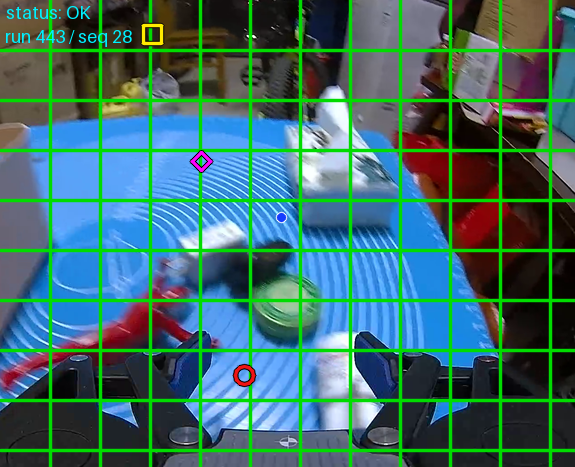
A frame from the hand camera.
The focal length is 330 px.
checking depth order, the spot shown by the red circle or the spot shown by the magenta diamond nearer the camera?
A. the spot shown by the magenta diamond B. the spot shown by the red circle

B. the spot shown by the red circle

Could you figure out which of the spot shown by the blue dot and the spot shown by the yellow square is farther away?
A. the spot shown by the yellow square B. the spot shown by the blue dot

A. the spot shown by the yellow square

